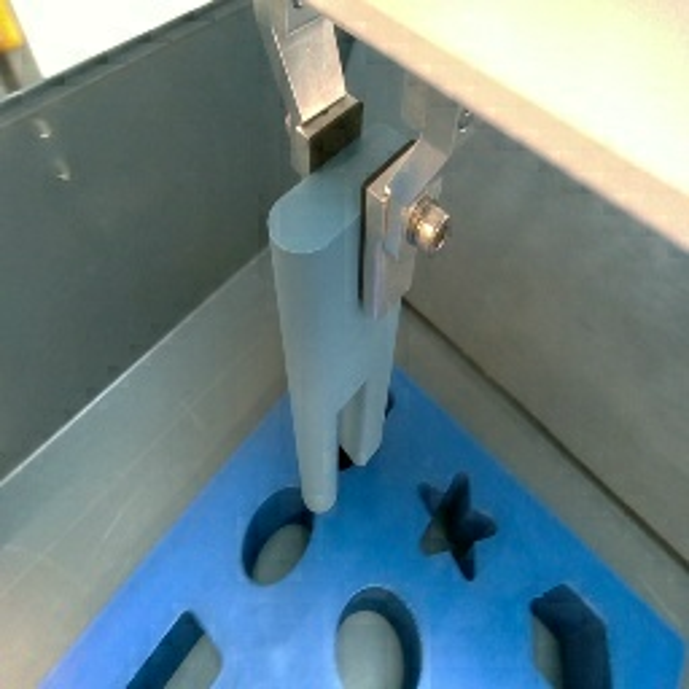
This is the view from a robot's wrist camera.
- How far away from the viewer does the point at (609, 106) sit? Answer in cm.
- 6.3 cm
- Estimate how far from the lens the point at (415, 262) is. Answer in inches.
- 14.1 in
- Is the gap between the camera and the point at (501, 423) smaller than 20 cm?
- no
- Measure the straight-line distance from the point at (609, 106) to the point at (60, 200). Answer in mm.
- 286 mm
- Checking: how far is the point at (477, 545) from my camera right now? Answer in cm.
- 22.9 cm
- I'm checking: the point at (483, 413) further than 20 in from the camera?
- no
